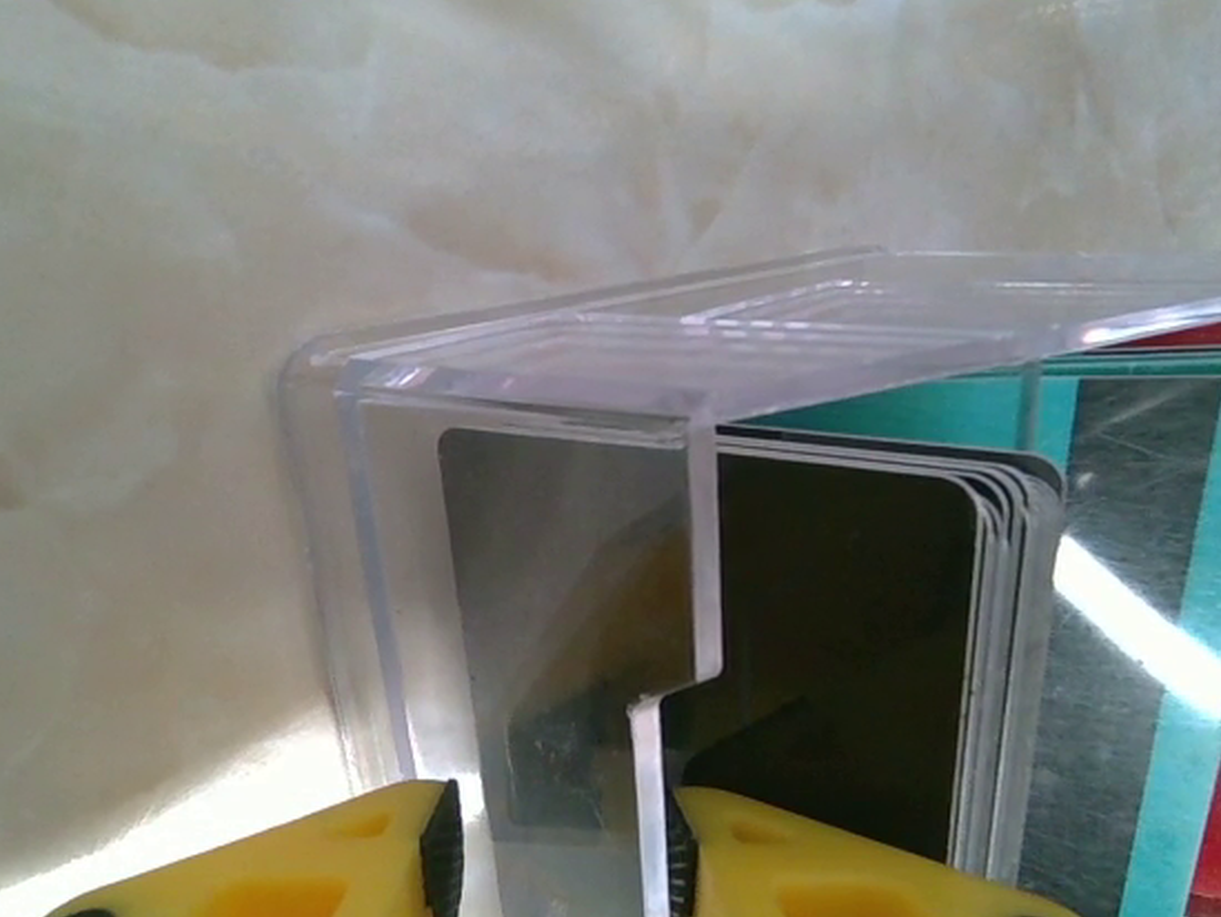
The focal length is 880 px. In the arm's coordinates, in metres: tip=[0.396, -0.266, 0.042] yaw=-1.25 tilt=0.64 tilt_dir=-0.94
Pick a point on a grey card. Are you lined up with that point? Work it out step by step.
Grey card: at (547, 609)
Going straight down, the gripper lands at: (561, 825)
Offset right in the picture ≈ -0.004 m
Offset up in the picture ≈ 0.028 m
Picture right, in the arm's axes = (cos(yaw), sin(yaw)) = (cos(-1.25), sin(-1.25)) = (0.315, -0.949)
Picture up, in the arm's axes = (-sin(yaw), cos(yaw)) = (0.949, 0.315)
Move = offset right · picture right + offset up · picture up = -0.004 · (0.315, -0.949) + 0.028 · (0.949, 0.315) = (0.025, 0.013) m
Goal = tip + move = (0.396, -0.266) + (0.025, 0.013) = (0.421, -0.253) m
Length of the move = √(0.025² + 0.013²) = 0.028 m
Lined up (within 0.02 m)? 0.028 ≥ 0.02, so no
